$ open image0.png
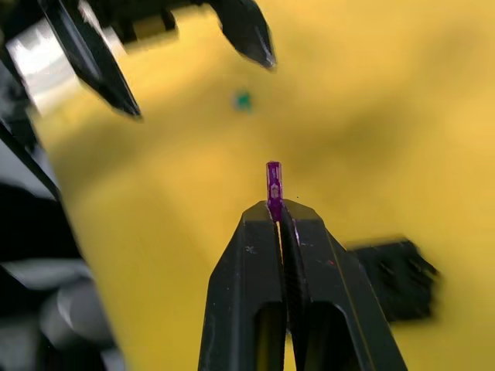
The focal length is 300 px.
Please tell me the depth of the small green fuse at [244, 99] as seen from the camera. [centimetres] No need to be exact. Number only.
29
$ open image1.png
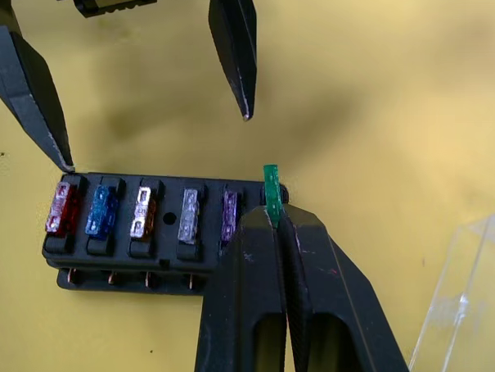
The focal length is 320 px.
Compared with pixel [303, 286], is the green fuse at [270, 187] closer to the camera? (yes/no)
No
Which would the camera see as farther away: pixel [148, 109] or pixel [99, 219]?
pixel [148, 109]
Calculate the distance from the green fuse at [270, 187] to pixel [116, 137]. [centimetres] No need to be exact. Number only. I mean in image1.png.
10
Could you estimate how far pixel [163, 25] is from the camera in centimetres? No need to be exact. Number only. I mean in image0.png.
18
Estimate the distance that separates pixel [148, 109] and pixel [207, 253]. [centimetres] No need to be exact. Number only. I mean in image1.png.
9
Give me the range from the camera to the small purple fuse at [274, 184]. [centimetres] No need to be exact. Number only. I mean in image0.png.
10
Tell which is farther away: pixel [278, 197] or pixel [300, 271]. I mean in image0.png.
pixel [278, 197]
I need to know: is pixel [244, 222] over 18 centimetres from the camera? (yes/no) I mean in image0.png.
No
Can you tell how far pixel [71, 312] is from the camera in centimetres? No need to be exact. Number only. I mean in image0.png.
38
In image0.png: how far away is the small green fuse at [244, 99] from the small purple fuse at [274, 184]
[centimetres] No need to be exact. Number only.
21
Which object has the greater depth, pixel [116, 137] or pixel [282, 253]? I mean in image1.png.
pixel [116, 137]
